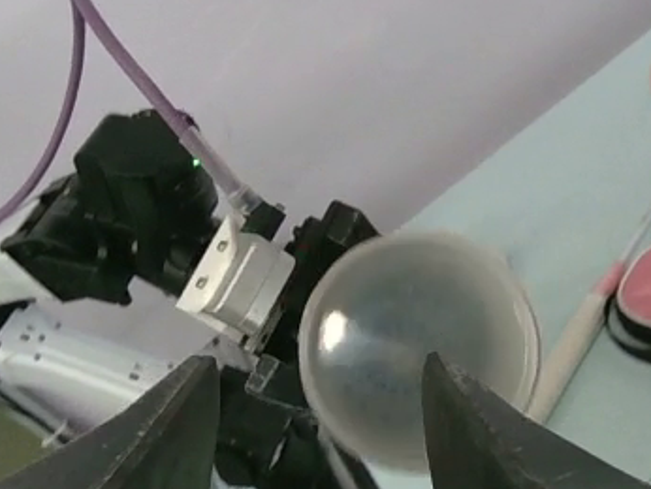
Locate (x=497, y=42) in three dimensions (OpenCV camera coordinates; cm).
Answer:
(21.3, -25.0, 92.2)

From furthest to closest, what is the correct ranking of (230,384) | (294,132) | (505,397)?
1. (294,132)
2. (230,384)
3. (505,397)

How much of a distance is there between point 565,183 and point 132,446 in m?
0.772

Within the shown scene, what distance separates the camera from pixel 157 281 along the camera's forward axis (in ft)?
1.461

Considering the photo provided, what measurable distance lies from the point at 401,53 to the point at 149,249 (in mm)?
550

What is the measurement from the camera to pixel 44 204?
49.9 centimetres

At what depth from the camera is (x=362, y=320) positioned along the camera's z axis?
20.6 centimetres

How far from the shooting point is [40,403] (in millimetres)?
871

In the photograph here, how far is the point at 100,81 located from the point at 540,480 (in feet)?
2.586

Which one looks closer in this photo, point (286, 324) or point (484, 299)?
point (484, 299)

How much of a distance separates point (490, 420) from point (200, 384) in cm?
4.7

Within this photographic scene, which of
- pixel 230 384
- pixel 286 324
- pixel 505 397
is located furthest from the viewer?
pixel 230 384

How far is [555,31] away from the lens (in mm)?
939

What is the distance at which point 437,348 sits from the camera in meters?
0.204

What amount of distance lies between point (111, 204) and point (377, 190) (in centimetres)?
57.2

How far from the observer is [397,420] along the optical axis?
19.9 cm

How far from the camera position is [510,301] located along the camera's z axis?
0.200 m

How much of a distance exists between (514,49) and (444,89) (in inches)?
4.04

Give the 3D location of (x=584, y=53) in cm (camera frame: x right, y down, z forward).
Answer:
(33.7, -24.8, 96.7)

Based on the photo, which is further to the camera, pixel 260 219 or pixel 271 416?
pixel 271 416

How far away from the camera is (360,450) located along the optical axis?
196 millimetres

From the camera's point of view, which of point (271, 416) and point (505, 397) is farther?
point (271, 416)

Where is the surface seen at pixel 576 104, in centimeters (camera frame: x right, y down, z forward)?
(30.3, -16.8, 89.3)
